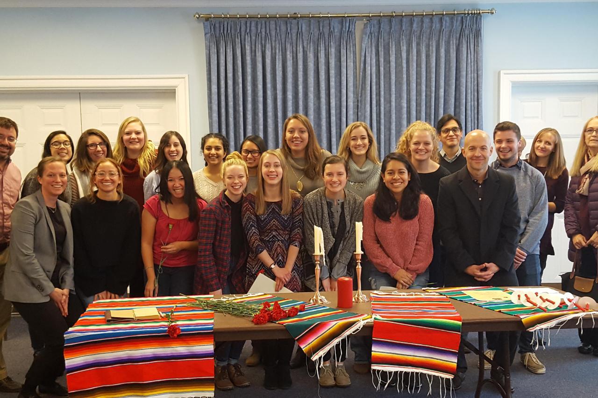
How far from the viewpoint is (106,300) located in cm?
252

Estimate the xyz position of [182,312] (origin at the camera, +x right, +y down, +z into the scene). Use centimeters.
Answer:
(-51, 50, 224)

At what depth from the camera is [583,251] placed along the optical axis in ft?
11.0

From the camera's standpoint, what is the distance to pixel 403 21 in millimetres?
4945

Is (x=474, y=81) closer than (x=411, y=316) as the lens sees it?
No

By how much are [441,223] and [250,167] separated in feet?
4.31

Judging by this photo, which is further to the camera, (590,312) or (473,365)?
(473,365)

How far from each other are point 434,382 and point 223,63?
3.35m

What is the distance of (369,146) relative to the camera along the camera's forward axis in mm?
3348

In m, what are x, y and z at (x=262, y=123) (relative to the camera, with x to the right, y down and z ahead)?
(-0.35, -0.73, 4.96)

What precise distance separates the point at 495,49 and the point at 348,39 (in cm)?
148

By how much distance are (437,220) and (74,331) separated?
202 cm

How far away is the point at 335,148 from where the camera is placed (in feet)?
16.5

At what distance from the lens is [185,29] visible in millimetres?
4891

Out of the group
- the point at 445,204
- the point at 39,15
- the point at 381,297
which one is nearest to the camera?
the point at 381,297

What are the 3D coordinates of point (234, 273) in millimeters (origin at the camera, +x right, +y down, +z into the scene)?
(-379, 439, 3033)

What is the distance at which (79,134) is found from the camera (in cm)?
507

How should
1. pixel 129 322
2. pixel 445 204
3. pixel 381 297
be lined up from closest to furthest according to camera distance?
pixel 129 322
pixel 381 297
pixel 445 204

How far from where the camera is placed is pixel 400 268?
9.45 ft

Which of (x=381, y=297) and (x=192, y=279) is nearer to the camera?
(x=381, y=297)

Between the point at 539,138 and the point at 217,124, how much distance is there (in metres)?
2.80

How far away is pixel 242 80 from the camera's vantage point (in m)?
4.95

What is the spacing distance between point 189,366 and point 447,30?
4186 mm
